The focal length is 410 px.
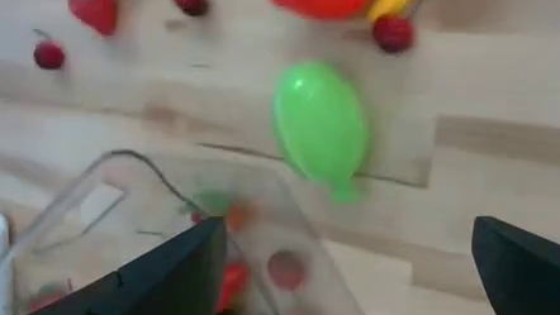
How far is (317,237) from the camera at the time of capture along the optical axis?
0.26 meters

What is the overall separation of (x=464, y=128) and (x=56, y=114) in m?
0.34

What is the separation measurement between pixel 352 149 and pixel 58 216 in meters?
0.29

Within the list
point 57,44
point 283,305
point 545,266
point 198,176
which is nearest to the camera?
point 545,266

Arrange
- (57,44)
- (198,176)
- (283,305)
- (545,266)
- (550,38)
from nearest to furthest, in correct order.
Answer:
1. (545,266)
2. (550,38)
3. (283,305)
4. (198,176)
5. (57,44)

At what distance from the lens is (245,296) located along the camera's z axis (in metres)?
0.29

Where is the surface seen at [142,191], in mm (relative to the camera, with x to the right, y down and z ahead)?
(-107, 27, 335)

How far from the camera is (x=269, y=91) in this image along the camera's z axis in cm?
27.7

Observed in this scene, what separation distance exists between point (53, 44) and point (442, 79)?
0.32m

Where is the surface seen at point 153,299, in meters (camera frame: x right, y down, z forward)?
(-0.020, 0.023, 0.069)

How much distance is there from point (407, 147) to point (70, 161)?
291mm

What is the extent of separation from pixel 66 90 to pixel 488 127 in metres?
0.34

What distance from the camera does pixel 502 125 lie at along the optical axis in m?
0.21

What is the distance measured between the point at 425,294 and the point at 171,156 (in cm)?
20.3

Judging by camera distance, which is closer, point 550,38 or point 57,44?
point 550,38

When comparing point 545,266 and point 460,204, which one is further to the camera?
point 460,204

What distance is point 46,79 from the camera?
388 millimetres

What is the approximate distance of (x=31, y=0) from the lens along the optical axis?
0.39 metres

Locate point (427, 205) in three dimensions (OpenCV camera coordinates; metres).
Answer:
(0.084, 0.028, 0.229)

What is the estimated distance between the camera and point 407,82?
0.23 metres

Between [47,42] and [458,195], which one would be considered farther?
[47,42]

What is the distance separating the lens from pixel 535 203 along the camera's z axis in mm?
202

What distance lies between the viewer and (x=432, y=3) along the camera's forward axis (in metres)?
0.22
